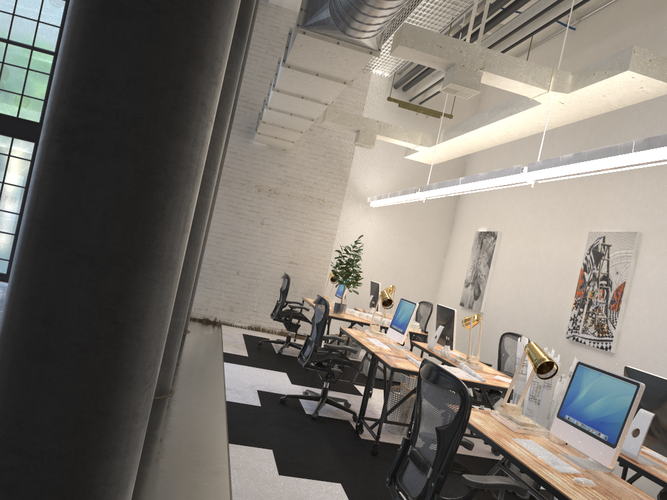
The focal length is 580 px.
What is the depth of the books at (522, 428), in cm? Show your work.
Edge pixels: (490, 414), (548, 434)
Physical size ≈ 36.4 cm
Size in the image = √((548 - 490)² + (434 - 414)²) = 61 px
Distance = focal length · physical size / size in the image = 580 · 36.4 / 61 = 346.1 cm
